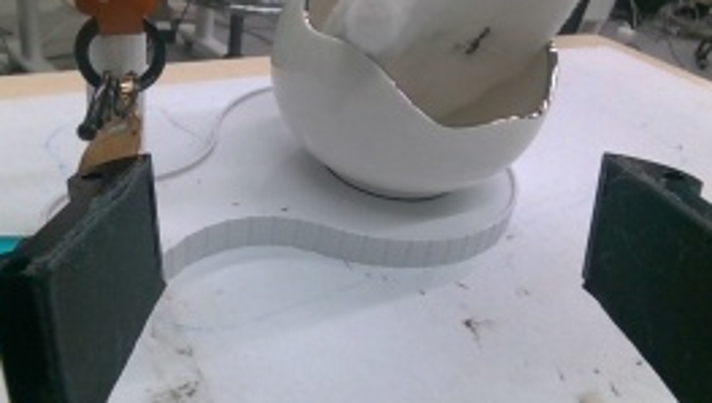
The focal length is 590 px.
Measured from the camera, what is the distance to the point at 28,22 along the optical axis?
1546mm

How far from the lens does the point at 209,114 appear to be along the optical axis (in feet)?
1.115

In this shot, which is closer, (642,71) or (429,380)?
(429,380)

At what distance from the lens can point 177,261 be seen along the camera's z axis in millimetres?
230

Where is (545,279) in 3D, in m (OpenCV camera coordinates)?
(0.088, 0.036, 0.281)

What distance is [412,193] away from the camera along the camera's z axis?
0.273m

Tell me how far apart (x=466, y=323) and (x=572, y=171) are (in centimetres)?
18.1

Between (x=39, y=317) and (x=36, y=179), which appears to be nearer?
(x=39, y=317)

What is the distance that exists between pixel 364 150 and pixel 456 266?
2.85 inches

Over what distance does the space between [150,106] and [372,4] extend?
0.185m

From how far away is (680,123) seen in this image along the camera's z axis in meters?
0.503

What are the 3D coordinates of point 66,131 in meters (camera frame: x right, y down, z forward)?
(-0.155, -0.038, 0.302)

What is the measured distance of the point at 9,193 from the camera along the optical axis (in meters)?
0.251

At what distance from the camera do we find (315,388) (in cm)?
20.2

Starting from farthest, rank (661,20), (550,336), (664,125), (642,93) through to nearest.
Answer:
(661,20) → (642,93) → (664,125) → (550,336)

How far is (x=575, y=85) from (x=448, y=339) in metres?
0.372

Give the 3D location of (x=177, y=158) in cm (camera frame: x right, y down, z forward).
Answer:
(-8.9, -2.2, 28.7)

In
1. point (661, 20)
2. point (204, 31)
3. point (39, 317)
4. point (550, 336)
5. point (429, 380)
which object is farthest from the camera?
point (661, 20)

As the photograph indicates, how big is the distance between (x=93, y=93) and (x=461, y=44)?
168 mm

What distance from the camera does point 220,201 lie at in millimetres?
257

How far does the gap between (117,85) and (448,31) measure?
13.5 centimetres

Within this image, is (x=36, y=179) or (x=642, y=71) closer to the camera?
(x=36, y=179)

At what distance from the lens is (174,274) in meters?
0.230
